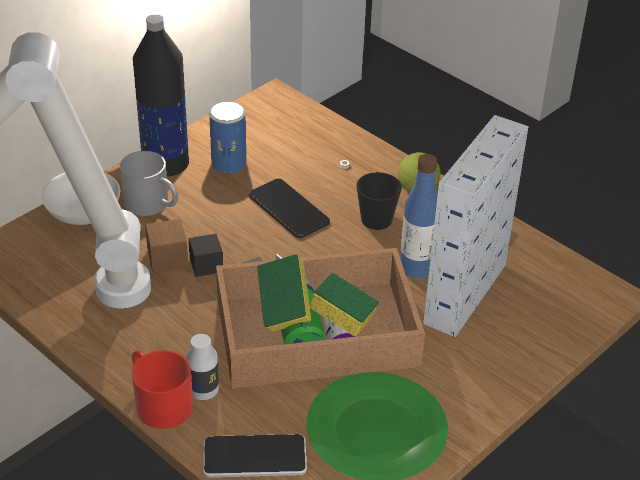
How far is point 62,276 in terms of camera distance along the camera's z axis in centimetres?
206.9

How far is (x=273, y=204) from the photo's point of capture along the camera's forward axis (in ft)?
7.26

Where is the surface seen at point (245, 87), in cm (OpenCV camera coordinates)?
(-15.9, -32.6, 261.8)

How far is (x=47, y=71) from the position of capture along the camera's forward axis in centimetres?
170.9

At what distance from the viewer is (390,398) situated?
6.147ft

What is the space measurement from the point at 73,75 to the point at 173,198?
1.005ft

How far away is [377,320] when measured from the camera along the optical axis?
2003 millimetres

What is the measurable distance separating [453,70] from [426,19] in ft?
0.58

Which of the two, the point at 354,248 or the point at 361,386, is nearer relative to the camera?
the point at 361,386

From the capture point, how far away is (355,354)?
6.191 feet

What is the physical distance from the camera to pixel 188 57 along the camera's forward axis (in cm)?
244.0

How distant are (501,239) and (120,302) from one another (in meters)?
0.63

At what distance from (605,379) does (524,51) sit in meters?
1.10

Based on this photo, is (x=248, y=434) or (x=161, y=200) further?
(x=161, y=200)

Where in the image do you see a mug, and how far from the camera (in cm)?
(146,183), 214.6 cm

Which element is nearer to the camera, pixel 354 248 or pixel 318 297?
pixel 318 297

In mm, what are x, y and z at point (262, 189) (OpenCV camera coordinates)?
(-105, -92, 2244)

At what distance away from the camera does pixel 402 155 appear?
7.692ft
